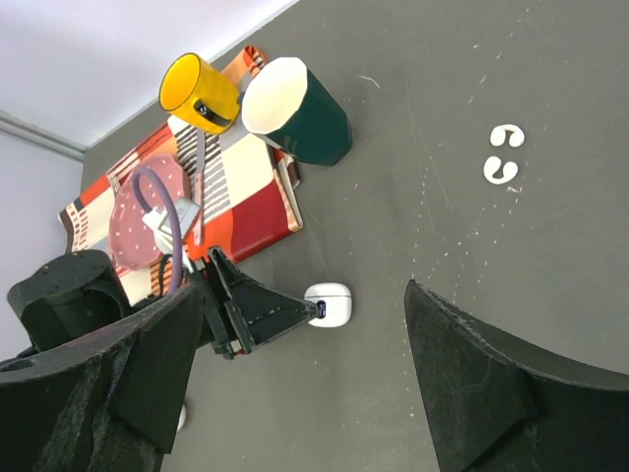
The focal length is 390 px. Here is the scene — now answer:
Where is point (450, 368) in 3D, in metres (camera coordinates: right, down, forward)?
(0.036, 0.036, 0.104)

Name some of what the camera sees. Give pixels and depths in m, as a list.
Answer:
- case [329, 304]: 0.392 m

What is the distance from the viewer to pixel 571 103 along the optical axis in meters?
0.335

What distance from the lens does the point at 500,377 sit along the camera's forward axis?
0.253 ft

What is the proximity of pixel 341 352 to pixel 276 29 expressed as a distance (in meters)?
0.481

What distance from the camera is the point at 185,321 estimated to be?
0.417ft

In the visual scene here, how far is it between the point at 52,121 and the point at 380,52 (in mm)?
714

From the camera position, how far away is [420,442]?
33.4cm

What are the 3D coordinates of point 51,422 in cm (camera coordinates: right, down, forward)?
(-4.2, 3.0, 6.1)

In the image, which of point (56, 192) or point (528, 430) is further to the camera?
point (56, 192)

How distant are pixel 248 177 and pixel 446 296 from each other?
0.309 metres

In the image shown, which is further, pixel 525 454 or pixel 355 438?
pixel 355 438

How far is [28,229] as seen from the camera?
762mm

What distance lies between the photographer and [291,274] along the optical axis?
1.499ft

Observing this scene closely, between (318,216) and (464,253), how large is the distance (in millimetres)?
171

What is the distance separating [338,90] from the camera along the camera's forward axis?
488 millimetres

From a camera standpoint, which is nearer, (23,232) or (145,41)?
(145,41)

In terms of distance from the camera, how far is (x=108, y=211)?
0.726 m
